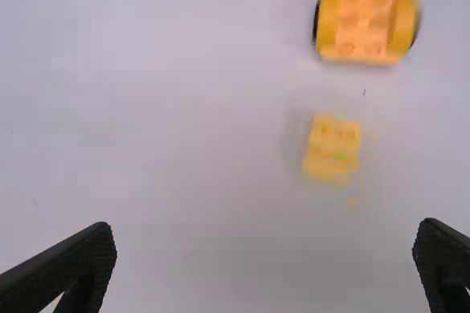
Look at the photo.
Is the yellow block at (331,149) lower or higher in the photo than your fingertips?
Higher
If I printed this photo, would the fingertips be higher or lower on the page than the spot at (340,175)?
Lower
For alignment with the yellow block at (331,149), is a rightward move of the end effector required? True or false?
True
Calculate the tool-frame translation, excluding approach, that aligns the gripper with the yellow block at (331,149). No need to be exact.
4 centimetres right / 3 centimetres down
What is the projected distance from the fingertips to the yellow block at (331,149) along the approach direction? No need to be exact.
Approx. 11 centimetres
